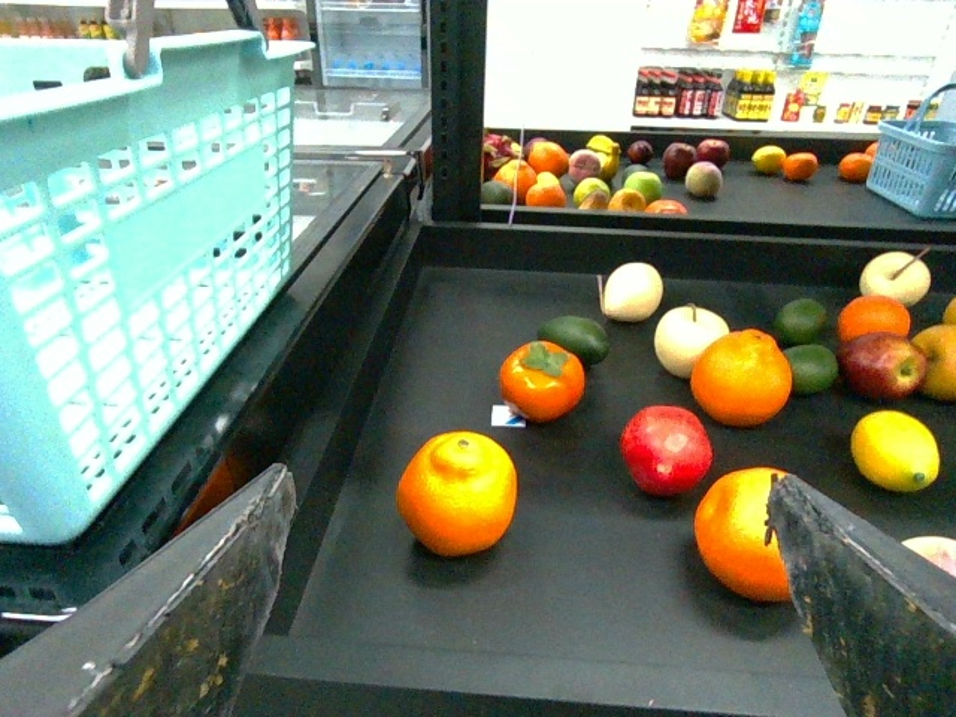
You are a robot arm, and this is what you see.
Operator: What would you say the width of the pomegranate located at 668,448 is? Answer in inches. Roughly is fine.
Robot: 3 inches.
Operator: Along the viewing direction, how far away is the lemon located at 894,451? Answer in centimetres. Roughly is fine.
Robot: 54 centimetres.
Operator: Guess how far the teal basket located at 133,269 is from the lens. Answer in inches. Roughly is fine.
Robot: 12 inches.
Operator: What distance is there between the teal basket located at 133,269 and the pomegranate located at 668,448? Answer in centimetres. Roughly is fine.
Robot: 42 centimetres.
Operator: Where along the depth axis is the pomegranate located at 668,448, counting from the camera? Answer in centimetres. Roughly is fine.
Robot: 52 centimetres.
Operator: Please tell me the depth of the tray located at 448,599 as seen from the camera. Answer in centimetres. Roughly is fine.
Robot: 46 centimetres.
